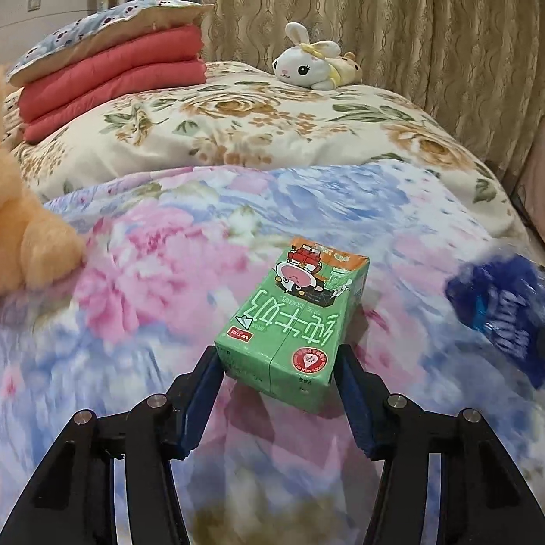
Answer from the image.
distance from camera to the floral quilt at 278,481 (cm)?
9.7
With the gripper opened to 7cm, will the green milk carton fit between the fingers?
Yes
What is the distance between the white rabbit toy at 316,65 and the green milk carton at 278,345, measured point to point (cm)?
69.0
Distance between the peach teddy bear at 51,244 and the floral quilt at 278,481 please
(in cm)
21.2
